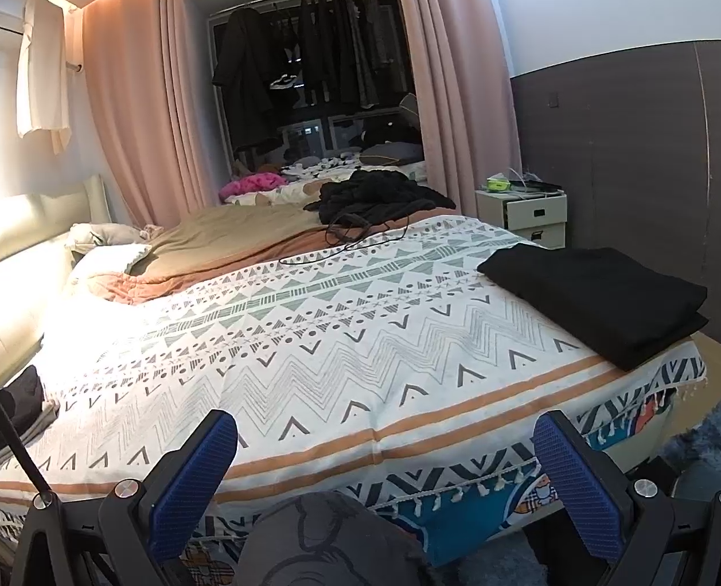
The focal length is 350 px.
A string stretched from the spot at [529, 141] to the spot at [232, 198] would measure 1.96 metres.
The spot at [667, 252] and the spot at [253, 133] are 2.55 metres apart.
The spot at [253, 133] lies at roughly 2.25 metres from the camera.
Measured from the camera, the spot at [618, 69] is 1.18 metres away.
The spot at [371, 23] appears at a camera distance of 2.08 metres.
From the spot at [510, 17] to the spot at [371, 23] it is 0.99 metres.
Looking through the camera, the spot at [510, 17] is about 1.81 metres away.
